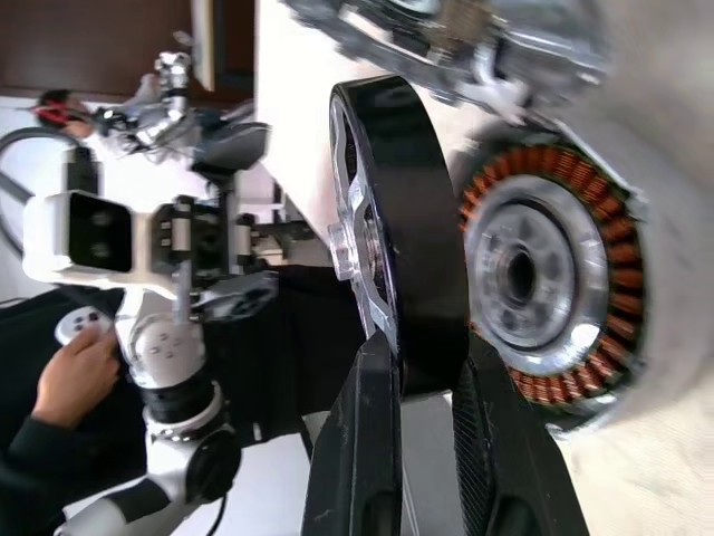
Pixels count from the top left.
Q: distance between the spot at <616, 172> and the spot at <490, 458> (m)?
0.075 m
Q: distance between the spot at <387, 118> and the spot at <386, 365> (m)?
0.043 m
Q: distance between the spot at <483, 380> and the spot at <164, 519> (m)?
0.351 m
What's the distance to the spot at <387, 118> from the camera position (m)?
0.077 m
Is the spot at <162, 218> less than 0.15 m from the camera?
no
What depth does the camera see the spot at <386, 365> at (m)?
0.077 m
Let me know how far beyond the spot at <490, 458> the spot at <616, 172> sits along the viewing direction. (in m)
0.038 m
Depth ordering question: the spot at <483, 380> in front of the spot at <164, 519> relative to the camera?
yes
